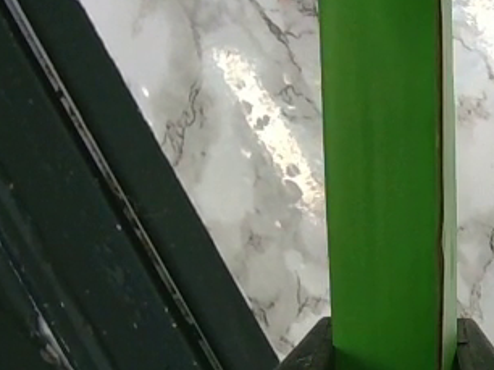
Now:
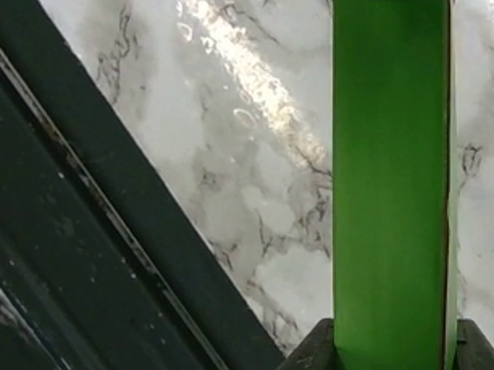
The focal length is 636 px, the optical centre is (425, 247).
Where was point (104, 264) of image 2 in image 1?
[148, 312]
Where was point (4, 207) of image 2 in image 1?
[62, 253]
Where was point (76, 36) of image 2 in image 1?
[149, 104]
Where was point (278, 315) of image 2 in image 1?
out of view
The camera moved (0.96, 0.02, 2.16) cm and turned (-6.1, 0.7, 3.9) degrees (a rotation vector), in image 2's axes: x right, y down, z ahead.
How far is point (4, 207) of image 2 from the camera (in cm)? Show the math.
Same point in image 1: (62, 253)
Lens distortion: too large to triangulate
Estimated depth: about 29.7 cm
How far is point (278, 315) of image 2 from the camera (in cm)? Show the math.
Same point in image 1: out of view, so can't triangulate
Estimated depth: about 29.6 cm
